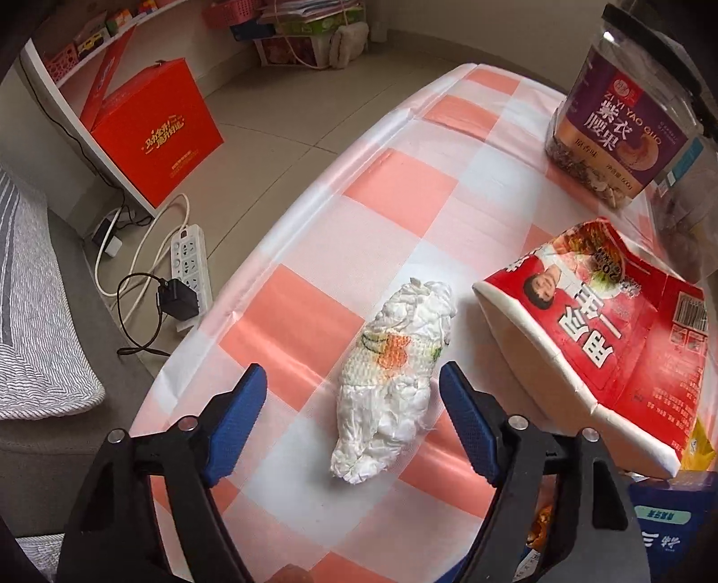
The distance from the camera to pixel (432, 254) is fifteen centimetres.
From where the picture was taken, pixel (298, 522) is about ten centimetres away.
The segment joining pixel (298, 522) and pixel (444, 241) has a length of seventeen centimetres.
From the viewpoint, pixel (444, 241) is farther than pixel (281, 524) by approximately five centimetres.
